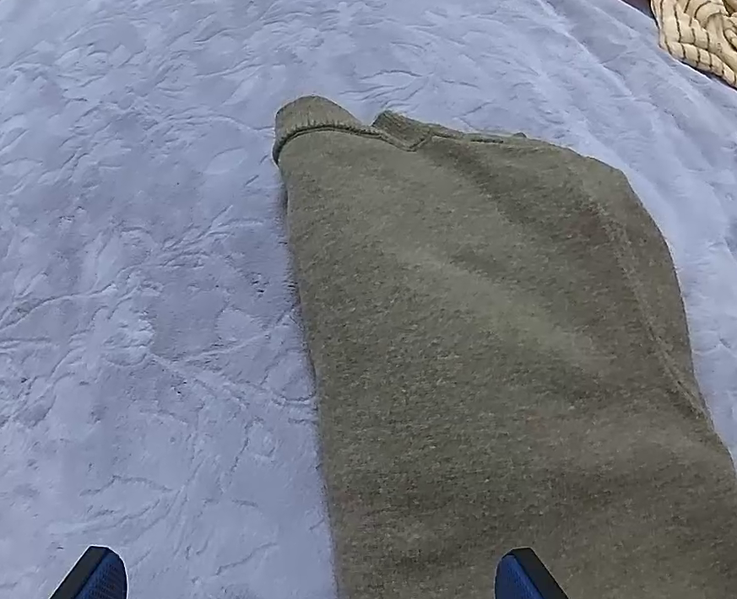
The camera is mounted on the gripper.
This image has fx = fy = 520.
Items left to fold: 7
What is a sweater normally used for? It is worn on the upper body to keep warm.
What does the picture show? An olive-brown sweater lies folded on a pale lilac plush bedspread, with two blue-and-black gripper tips at the bottom edge and a cream striped item in the top right corner.
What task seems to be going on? The gripper seems to be folding a garment.
Tell me how far it is between pixel [218, 142] and the olive-brown knit sweater located at [500, 375]. 0.229 meters
Identify whichever of the olive-brown knit sweater located at [500, 375] and pixel [544, 184] lies farther from the camera. Pixel [544, 184]
Please estimate how far the lilac bedspread located at [52, 274] lies from pixel [379, 500]. 0.228 meters
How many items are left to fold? 7 items
Which of the lilac bedspread located at [52, 274] and pixel [366, 540] is at the front, depth-wise? Pixel [366, 540]
